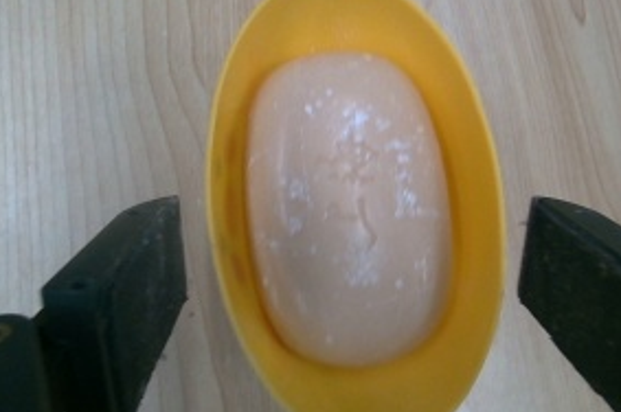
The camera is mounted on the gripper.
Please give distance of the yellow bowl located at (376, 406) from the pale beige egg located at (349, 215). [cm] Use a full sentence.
Between the yellow bowl located at (376, 406) and the pale beige egg located at (349, 215), the distance is 5.1 centimetres.
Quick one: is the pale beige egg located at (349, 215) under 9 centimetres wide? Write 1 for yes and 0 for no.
1
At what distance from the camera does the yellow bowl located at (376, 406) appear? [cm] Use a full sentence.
Relative to the camera, the yellow bowl located at (376, 406) sits at a depth of 12.5 centimetres.
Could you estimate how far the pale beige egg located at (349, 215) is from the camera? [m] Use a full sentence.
In this image, the depth of the pale beige egg located at (349, 215) is roughly 0.126 metres.
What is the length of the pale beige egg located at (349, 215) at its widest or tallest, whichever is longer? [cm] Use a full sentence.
The overall length of the pale beige egg located at (349, 215) works out to 8.9 centimetres.
